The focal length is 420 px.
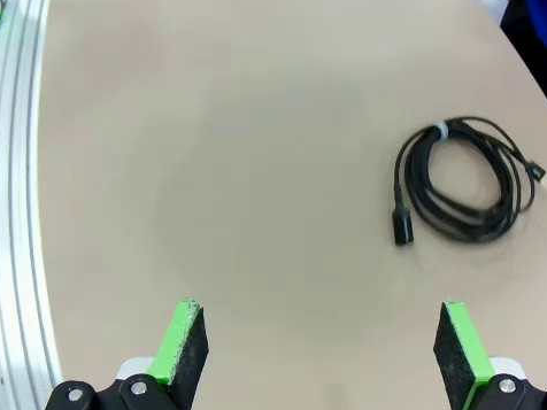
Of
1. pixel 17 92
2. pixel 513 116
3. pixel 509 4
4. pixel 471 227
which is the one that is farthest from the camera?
pixel 509 4

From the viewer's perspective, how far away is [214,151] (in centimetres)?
37.6

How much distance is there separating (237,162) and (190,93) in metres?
0.09

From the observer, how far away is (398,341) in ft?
1.06

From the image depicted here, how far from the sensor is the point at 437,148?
399 millimetres

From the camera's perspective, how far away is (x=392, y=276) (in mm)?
345

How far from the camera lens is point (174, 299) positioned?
1.062ft

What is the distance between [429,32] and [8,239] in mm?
605

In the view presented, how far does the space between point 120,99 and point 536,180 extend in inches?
17.82

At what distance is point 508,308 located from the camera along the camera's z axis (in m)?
0.34

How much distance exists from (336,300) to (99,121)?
279 mm

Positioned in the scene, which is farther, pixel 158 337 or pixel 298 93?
pixel 298 93

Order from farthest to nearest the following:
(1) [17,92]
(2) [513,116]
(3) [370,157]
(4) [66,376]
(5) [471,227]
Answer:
(1) [17,92]
(2) [513,116]
(3) [370,157]
(5) [471,227]
(4) [66,376]

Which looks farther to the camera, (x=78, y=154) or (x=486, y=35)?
(x=486, y=35)

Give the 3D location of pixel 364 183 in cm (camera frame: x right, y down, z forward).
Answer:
(8.4, -2.0, 37.6)

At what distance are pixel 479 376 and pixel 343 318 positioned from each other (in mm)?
241

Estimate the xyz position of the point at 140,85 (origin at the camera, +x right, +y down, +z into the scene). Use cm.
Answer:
(-13.7, -12.1, 39.9)

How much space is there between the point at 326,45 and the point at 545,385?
16.85 inches

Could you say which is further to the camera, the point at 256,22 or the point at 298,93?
the point at 256,22

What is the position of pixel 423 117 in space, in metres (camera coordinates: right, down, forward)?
(0.157, -0.093, 0.412)

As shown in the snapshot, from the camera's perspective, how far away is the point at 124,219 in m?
0.34

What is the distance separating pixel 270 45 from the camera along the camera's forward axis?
1.417 ft

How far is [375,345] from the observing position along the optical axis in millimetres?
322
